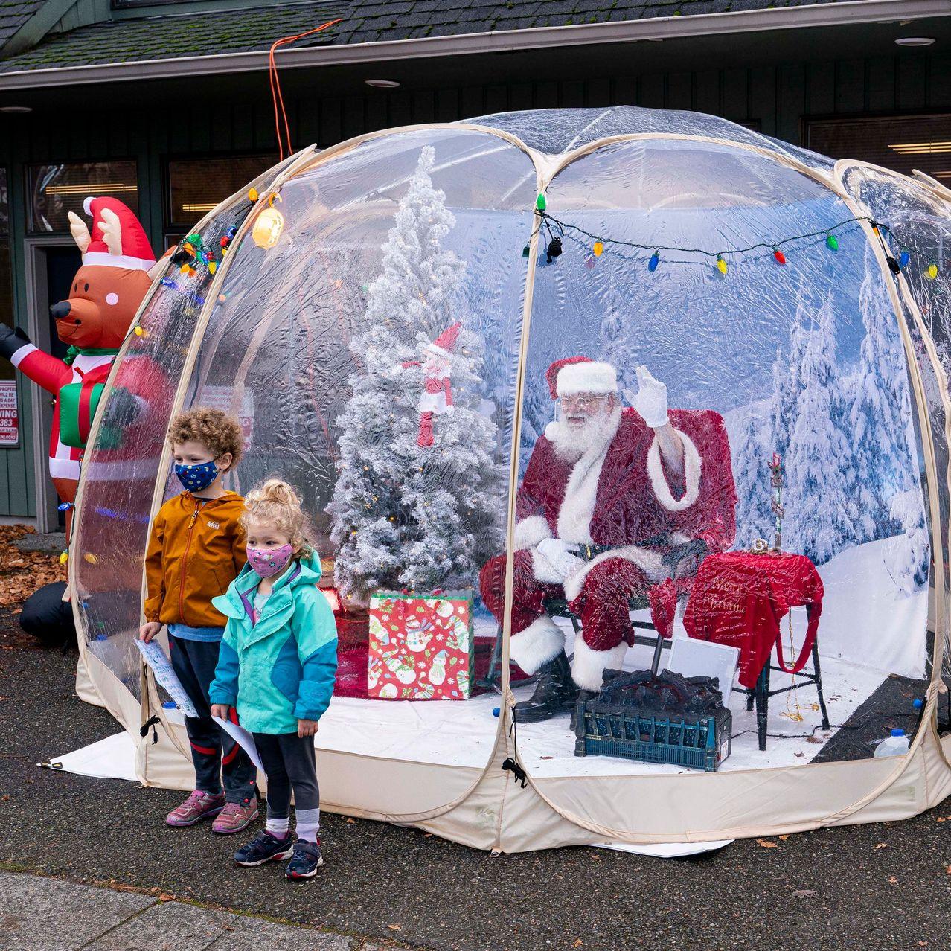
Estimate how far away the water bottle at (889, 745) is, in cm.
405.1
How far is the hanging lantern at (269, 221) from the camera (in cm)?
451.6
